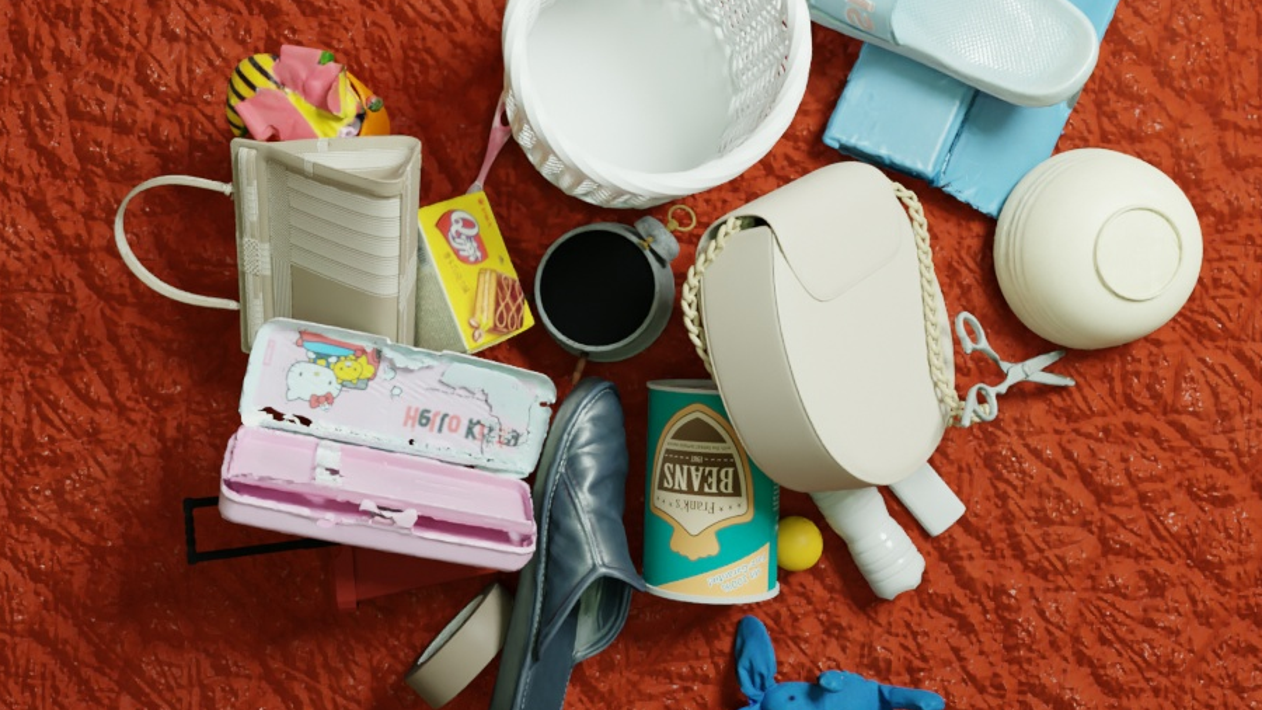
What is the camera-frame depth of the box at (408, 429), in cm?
81.9
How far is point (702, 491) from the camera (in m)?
0.870
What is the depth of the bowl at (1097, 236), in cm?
92.7
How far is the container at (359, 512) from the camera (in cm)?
90.2
